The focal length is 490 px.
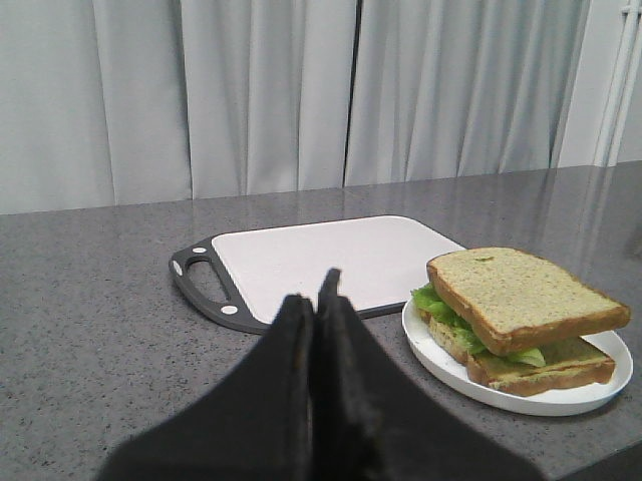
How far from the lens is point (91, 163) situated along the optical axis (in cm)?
72.3

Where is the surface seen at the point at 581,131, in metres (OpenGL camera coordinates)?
(0.593, 0.198, -1.134)

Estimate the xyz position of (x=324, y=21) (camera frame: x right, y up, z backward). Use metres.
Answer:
(0.004, 0.316, -0.793)

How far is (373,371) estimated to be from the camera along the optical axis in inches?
3.31

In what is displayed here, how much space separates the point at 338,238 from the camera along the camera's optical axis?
0.641m

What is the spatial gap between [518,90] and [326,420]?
1.050m

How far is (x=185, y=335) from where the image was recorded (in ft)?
1.416

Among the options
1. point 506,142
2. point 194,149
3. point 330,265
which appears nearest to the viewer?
point 330,265

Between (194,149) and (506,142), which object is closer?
(194,149)

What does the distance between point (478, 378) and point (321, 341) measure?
0.298m

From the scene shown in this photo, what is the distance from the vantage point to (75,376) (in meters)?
0.375

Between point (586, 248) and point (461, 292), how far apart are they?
1.192ft

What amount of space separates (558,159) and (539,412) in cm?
92.6

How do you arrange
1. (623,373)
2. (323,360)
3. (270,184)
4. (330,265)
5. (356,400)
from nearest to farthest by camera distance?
(356,400) → (323,360) → (623,373) → (330,265) → (270,184)

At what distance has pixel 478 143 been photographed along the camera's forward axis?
3.337 ft

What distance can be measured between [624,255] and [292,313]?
0.675 meters

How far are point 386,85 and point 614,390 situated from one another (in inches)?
25.68

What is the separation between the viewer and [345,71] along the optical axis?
0.839 m

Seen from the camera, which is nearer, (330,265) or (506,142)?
(330,265)

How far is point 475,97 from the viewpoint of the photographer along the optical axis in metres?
0.962

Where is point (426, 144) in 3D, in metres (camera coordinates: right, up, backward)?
(0.205, 0.144, -0.963)

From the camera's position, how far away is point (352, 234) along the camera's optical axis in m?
0.659
